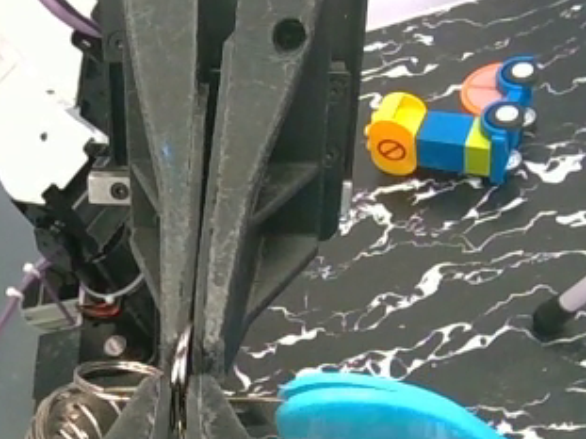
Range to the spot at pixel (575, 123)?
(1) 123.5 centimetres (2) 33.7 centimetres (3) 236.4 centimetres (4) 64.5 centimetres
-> (4)
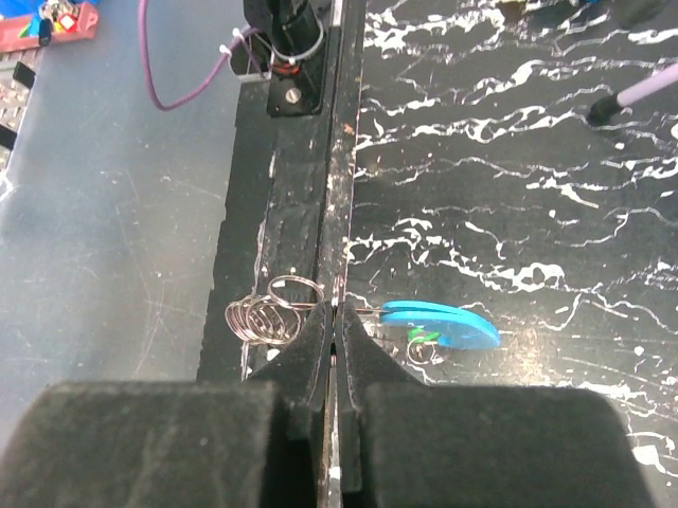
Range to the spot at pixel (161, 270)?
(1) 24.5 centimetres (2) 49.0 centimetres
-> (2)
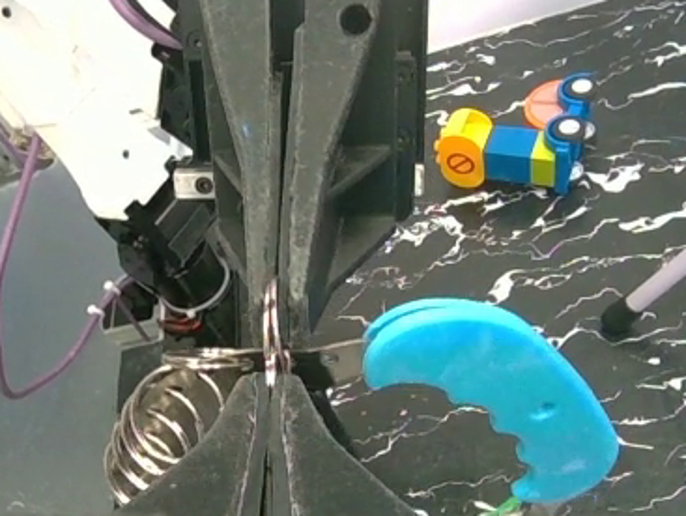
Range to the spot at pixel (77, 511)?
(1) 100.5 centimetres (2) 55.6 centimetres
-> (2)
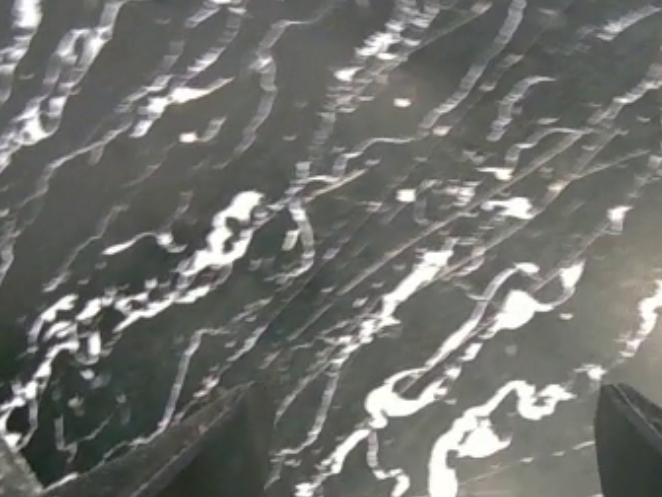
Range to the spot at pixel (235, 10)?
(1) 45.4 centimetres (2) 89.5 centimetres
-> (1)
